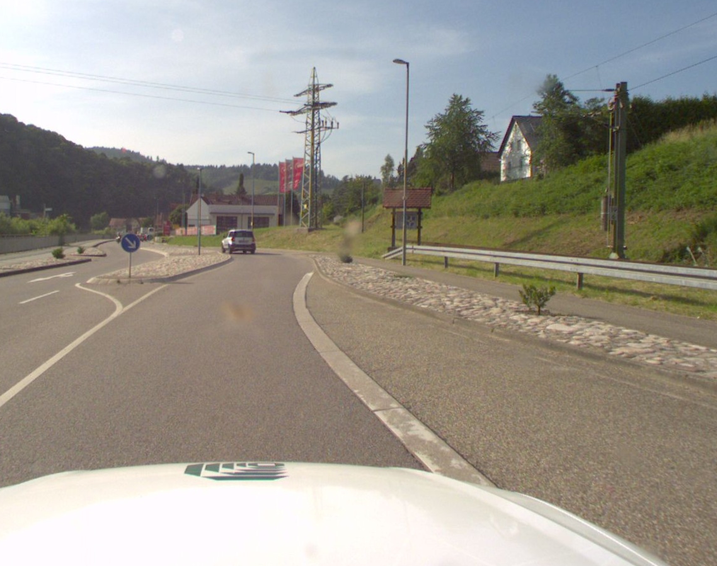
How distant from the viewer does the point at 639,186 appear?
1565 inches

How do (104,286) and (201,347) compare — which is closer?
(201,347)

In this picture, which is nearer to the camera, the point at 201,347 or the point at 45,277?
the point at 201,347

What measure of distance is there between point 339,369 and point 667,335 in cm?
474

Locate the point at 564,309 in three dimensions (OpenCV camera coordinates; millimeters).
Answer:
(3350, 404, 11635)

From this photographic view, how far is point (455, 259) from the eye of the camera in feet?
81.8

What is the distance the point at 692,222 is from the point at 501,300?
2395cm

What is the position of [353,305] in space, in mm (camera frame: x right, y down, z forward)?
(-235, 413, 12527)

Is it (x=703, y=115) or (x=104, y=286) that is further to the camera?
(x=703, y=115)

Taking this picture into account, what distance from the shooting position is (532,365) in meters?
7.37

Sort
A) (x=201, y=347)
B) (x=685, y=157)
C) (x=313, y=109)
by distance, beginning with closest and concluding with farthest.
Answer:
(x=201, y=347)
(x=685, y=157)
(x=313, y=109)

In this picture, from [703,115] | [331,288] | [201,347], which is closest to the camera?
[201,347]

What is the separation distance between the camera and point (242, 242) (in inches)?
1547

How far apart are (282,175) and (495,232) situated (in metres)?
22.8

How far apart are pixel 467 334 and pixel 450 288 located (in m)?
5.56

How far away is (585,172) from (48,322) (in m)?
49.3

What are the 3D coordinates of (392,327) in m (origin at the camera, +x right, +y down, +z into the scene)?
(0.40, 0.64, 9.61)

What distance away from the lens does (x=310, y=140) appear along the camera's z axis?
164ft

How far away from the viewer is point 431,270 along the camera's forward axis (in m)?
21.9

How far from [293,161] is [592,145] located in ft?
94.8

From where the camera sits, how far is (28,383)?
571cm

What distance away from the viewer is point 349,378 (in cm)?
650

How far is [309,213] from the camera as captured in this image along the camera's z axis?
49.4 meters
